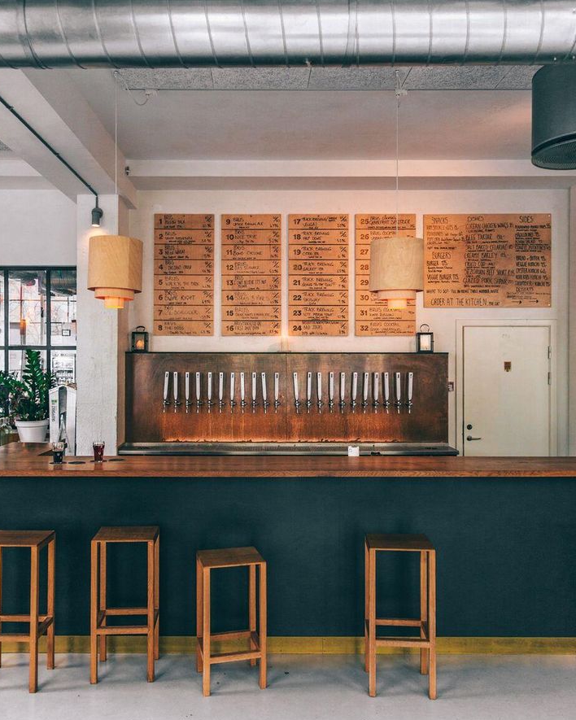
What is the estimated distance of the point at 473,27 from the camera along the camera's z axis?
6.85 feet

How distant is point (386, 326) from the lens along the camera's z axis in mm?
5424

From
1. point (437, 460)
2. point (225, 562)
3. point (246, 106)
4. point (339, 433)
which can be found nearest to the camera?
point (225, 562)

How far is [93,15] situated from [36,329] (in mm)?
4175

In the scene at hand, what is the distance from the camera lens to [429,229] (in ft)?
17.7

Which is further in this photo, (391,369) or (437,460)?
(391,369)

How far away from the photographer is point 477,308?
5422 mm

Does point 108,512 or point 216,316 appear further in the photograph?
point 216,316

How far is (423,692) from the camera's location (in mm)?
2813

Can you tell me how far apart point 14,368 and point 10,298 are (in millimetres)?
673

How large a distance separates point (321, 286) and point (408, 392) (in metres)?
1.23

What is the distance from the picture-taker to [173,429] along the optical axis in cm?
522

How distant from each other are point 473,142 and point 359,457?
2.72 meters

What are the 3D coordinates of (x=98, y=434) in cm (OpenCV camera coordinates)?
(-159, 63, 496)

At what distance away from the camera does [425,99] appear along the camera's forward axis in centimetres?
386

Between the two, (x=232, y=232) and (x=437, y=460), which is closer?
(x=437, y=460)

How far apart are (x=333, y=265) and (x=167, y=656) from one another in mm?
3504

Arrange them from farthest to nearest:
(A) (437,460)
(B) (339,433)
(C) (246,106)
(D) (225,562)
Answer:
(B) (339,433) > (C) (246,106) > (A) (437,460) > (D) (225,562)

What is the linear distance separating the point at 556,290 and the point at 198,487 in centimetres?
389

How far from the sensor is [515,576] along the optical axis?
319 centimetres

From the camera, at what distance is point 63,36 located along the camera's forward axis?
209 centimetres

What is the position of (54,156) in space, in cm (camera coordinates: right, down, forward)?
(-158, -137, 400)

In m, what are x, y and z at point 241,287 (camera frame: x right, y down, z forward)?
(-0.43, -0.66, 5.42)
